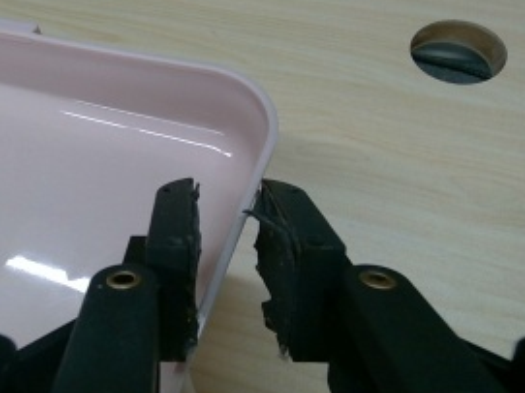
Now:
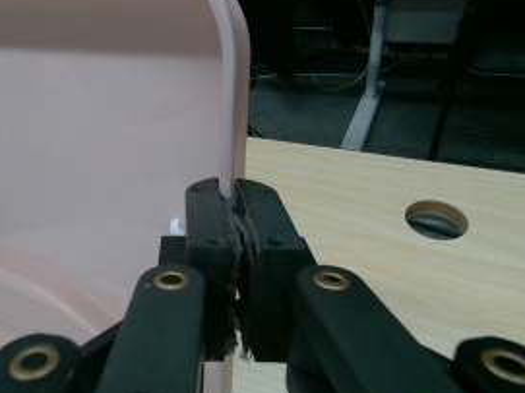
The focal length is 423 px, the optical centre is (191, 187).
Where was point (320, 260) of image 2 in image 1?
[280, 129]
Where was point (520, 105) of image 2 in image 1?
out of view
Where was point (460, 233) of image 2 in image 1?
[490, 70]
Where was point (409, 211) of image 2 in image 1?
[416, 41]
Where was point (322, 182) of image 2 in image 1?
[285, 3]
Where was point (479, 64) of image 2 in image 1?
out of view
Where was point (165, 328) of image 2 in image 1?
on the gripper
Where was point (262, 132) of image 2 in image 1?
out of view
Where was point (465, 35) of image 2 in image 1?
out of view
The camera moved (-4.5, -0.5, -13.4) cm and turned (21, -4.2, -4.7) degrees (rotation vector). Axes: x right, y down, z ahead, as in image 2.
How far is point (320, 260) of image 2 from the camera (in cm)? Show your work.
Same point in image 1: (280, 129)
Lens distortion: small
With the camera's turn undone = (280, 129) rotated by (-21, 4.2, 4.7) degrees = (314, 296)
Parallax in y = 296 - 260 = 36 px
Pixels from centre = 296 - 187 = 109 px
Depth = (focal length · move down - pixels from centre · move ahead) / parallax = (423 · (-0.5) - 109 · (-13.4)) / 36 = (-211.5 - (-1460.6)) / 36 = 1249.1 / 36 = 34.7 cm
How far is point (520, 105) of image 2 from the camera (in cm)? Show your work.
Same point in image 1: out of view, so can't triangulate
Depth ≈ 149.7 cm
